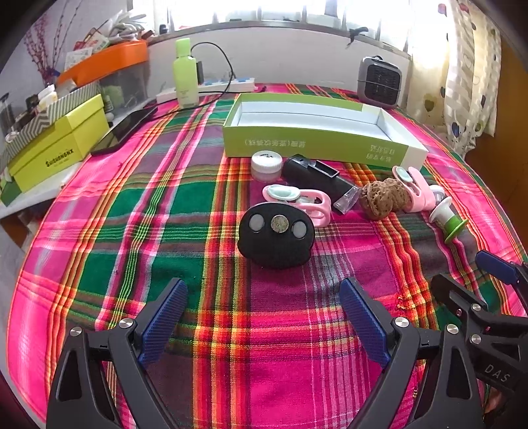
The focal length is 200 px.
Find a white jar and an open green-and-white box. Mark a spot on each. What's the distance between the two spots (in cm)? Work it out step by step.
White jar: pixel (266, 165), depth ≈ 16.4 cm
Open green-and-white box: pixel (317, 132), depth ≈ 17.6 cm
Gap across the image ≈ 6.2 cm
Depth gap = 17.6 − 16.4 = 1.2 cm
Distance = √(gap across the image² + depth gap²) = √(6.2² + 1.2²) = 6.3 cm
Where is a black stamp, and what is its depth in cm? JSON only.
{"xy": [318, 177], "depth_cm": 15.3}
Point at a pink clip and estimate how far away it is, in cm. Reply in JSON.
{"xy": [302, 201], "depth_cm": 13.9}
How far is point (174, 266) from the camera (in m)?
0.124
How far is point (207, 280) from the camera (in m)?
0.119
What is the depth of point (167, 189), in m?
0.176
